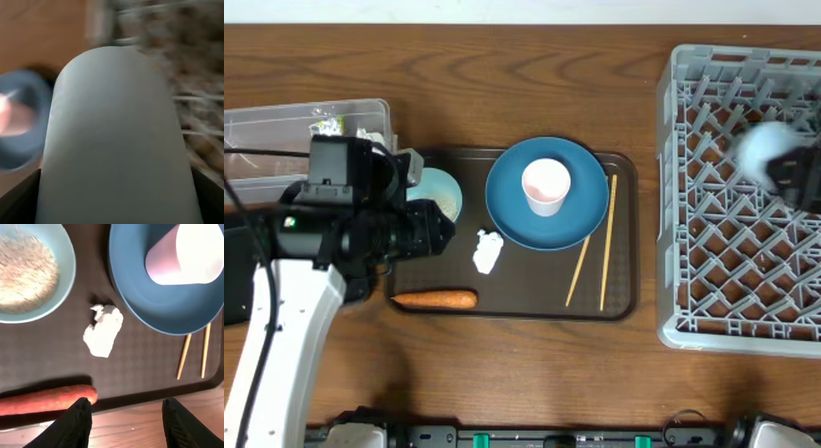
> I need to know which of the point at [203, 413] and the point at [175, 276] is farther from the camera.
the point at [203, 413]
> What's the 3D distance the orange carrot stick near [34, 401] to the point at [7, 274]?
approximately 142 millimetres
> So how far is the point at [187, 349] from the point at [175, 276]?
approximately 147 millimetres
